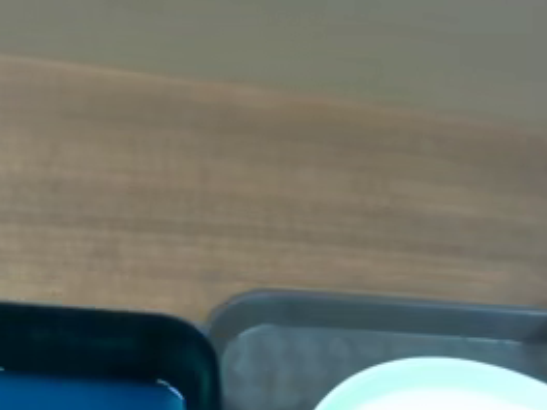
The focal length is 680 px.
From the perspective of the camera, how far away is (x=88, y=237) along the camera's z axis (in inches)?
15.44

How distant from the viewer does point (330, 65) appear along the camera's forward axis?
624 mm

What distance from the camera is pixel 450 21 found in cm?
61.6

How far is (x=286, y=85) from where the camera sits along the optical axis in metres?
0.63

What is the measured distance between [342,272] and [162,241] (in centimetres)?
11.2

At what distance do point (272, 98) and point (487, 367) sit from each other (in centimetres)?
34.1

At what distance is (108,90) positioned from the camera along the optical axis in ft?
1.83

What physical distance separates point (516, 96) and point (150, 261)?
1.416ft

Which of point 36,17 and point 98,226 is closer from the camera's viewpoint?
point 98,226

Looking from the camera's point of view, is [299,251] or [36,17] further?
[36,17]

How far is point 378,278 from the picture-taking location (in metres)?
0.42

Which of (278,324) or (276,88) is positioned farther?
(276,88)

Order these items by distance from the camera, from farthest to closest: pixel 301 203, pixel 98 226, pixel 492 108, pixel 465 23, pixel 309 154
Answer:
1. pixel 492 108
2. pixel 465 23
3. pixel 309 154
4. pixel 301 203
5. pixel 98 226

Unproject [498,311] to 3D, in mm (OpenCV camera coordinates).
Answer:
(126, 61, 394)

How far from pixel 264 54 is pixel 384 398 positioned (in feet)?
1.23

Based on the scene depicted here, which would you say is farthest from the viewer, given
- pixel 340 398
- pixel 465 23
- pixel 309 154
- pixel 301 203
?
pixel 465 23

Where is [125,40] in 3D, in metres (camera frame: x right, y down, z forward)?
(-0.130, -0.143, 0.583)

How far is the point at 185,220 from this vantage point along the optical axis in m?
0.43

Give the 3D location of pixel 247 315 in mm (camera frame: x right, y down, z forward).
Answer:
(-15, 59, 353)

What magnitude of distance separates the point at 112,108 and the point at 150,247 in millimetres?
179

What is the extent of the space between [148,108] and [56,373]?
0.30 meters

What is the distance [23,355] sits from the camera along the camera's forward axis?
0.955ft

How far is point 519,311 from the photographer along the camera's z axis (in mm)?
397
